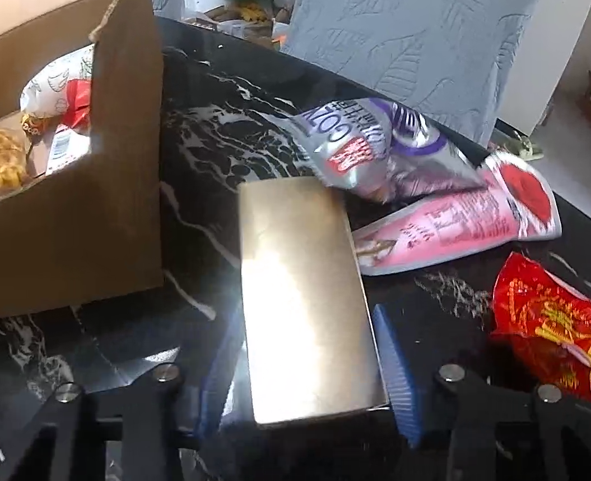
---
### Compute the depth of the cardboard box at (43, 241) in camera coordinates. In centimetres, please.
10.5 centimeters

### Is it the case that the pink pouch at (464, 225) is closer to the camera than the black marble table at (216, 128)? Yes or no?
yes

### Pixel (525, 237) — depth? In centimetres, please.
16.9 centimeters

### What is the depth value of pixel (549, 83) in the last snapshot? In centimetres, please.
102.1 centimeters

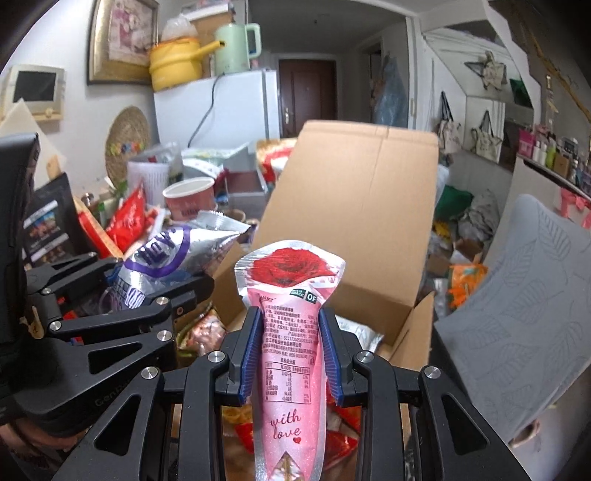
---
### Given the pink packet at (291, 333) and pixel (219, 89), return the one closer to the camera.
the pink packet at (291, 333)

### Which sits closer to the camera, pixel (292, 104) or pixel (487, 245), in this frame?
pixel (487, 245)

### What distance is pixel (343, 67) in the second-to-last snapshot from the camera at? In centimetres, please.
52.0 centimeters

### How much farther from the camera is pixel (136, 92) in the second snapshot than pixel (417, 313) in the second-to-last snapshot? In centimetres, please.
42.9 centimeters

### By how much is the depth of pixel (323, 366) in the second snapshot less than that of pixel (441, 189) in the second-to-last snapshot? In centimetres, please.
7.6 centimeters

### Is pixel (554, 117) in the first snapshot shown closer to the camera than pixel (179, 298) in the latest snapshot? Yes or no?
no

